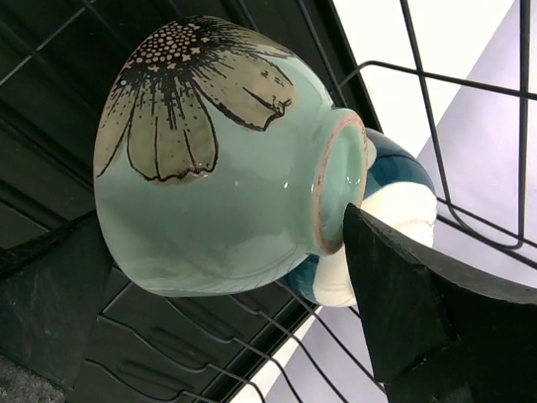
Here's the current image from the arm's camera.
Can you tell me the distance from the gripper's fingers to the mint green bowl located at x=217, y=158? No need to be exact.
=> 5 centimeters away.
